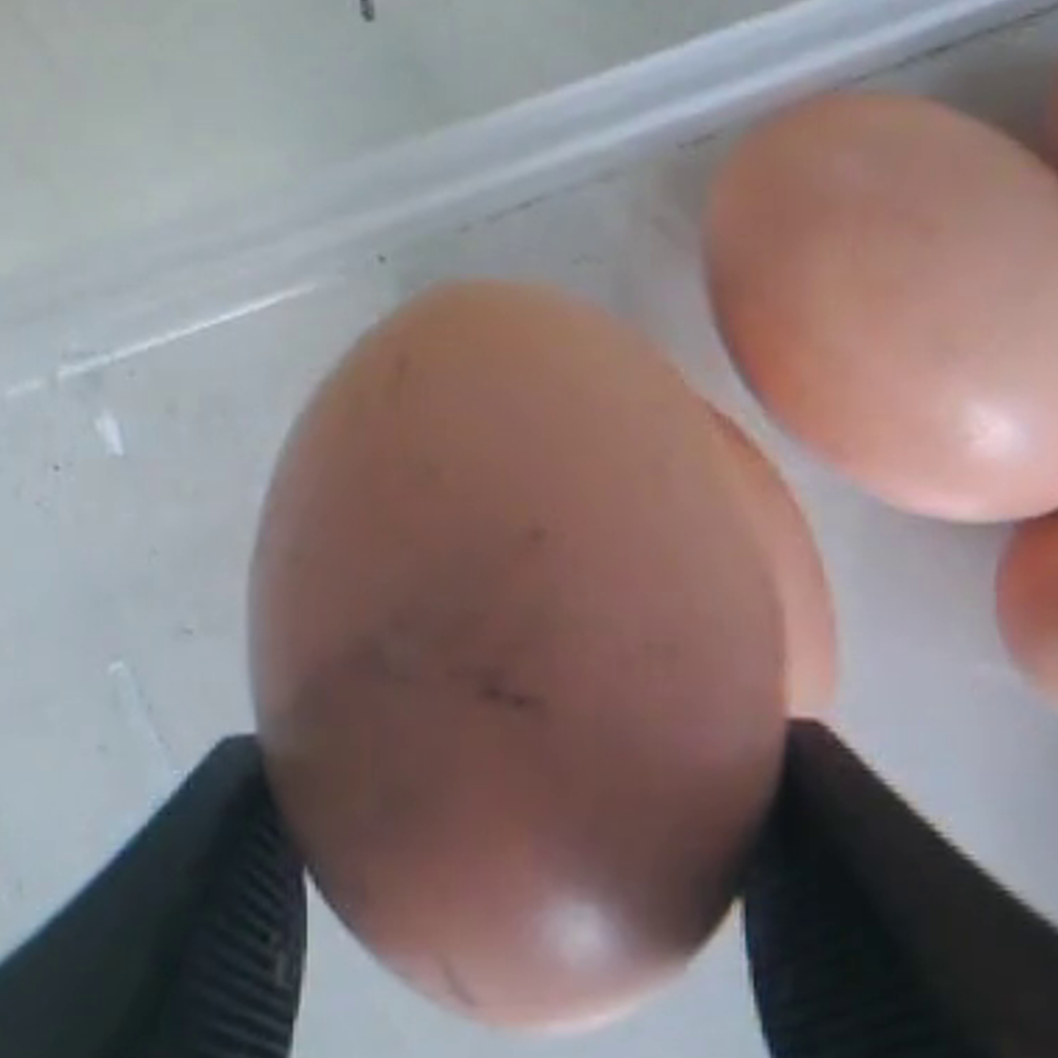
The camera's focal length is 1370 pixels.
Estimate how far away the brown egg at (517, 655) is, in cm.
10.8
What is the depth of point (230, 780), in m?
0.110
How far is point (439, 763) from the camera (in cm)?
9.9
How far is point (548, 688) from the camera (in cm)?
9.8
